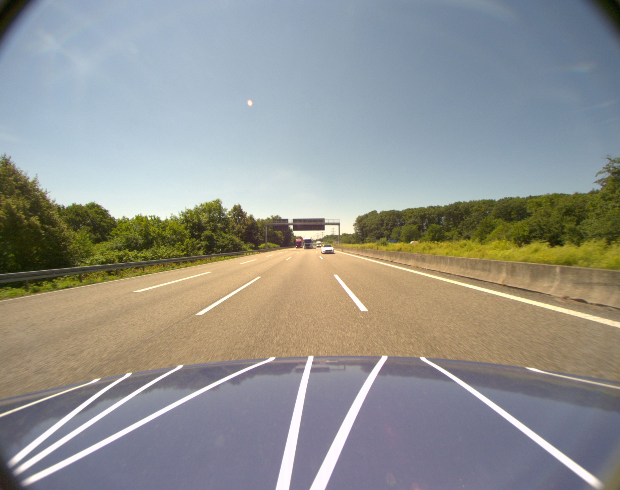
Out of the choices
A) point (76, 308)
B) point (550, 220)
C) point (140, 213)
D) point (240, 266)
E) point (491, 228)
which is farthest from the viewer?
point (491, 228)

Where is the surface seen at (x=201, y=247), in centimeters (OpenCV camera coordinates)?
(-1644, -3, 3264)

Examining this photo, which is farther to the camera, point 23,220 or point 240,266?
point 240,266

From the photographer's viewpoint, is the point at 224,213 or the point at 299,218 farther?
the point at 299,218

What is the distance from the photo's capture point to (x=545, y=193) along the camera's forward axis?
63.4 meters

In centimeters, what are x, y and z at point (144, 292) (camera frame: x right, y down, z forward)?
(-649, 176, 846)

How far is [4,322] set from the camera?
536 cm

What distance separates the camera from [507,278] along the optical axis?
686 centimetres

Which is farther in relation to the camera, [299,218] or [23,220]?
[299,218]

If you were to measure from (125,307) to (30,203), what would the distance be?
12.0m

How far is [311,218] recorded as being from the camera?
59604mm

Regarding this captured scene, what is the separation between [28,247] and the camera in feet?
38.3

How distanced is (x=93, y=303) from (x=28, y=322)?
5.62ft

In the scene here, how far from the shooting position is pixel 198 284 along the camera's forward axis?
32.5 feet

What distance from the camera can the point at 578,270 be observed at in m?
5.36

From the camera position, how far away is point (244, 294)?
7515 millimetres

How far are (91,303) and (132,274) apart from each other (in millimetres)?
10731

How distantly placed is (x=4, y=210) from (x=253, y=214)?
47600 millimetres

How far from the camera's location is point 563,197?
49883 mm

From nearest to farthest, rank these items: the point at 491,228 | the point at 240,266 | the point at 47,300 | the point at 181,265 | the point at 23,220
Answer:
the point at 47,300, the point at 23,220, the point at 240,266, the point at 181,265, the point at 491,228

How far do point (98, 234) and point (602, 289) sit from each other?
361 ft

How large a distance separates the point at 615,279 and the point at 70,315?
12.7 meters

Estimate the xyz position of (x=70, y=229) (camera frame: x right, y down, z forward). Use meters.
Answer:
(-15.82, -1.18, 14.33)
